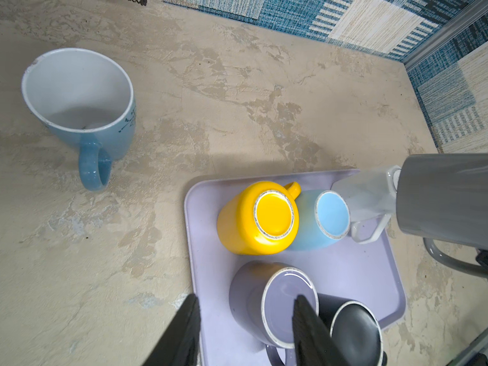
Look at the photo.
Prompt: Suppose a straight sweep across the picture passes the white mug at [367, 199] and then the small dark sprig motif at [127, 120]. Does it end on the left or right side?
[A] right
[B] left
Response: B

Prompt: Measured horizontally, which is nearer the left border of the photo: the white mug at [367, 199] or the small dark sprig motif at [127, 120]?
[A] the white mug
[B] the small dark sprig motif
Response: B

Prompt: If you slide a sheet of paper up over the printed photo from its bottom edge, which of the white mug at [367, 199] or the small dark sprig motif at [127, 120] gets hidden first?
[A] the white mug
[B] the small dark sprig motif
Response: A

